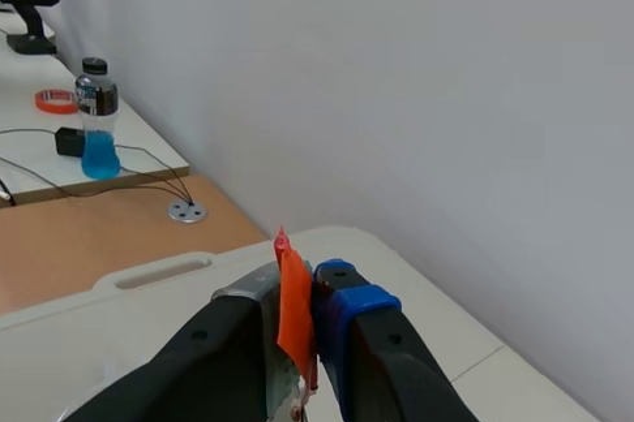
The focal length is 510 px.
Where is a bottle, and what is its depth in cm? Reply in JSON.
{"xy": [97, 91], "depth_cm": 87.8}
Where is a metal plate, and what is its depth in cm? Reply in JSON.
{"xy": [180, 211], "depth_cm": 98.1}
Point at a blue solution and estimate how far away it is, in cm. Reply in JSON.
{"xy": [99, 160], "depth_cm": 97.7}
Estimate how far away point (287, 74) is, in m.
0.815
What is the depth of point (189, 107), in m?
1.057
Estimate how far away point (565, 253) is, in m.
0.576
